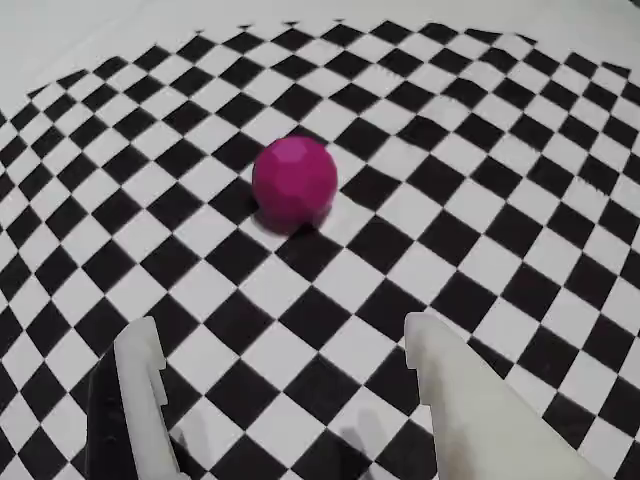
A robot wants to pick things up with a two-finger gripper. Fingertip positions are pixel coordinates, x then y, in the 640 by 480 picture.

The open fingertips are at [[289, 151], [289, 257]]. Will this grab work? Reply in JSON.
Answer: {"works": true}

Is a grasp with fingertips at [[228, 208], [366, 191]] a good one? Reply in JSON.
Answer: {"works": true}

